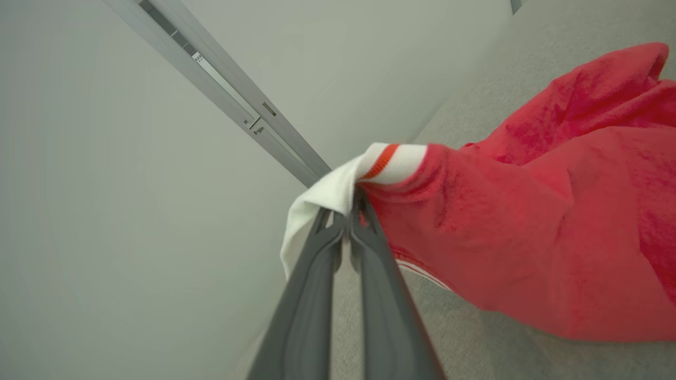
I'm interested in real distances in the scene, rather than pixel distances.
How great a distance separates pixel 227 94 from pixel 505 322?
52.1 centimetres

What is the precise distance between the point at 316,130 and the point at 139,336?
568 mm

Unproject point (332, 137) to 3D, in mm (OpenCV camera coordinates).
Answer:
(-9, -108, 627)

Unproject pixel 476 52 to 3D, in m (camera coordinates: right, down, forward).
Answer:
(0.453, -0.420, 0.823)

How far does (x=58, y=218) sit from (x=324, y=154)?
49.2cm

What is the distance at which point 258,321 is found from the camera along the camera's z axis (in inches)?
25.60

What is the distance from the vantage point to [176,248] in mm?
503

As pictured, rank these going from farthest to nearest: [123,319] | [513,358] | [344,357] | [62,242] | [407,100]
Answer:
[407,100], [123,319], [62,242], [344,357], [513,358]

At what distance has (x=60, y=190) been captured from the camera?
1.269 ft

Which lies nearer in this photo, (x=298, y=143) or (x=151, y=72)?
(x=151, y=72)

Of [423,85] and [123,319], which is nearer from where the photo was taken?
[123,319]

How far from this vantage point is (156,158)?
0.45 meters

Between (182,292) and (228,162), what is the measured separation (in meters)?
0.29

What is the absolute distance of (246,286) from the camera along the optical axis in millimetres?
607

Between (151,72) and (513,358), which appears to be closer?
(513,358)

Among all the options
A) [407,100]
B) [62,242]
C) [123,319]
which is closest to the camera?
[62,242]

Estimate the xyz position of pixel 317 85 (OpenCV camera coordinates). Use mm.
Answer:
(-43, -214, 570)

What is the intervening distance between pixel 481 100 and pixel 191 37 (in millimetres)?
489

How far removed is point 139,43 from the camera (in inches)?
15.55

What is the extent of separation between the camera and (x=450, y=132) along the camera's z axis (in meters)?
0.39

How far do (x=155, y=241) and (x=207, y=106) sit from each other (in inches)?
10.70

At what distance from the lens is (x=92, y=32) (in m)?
0.36

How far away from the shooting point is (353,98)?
629 millimetres
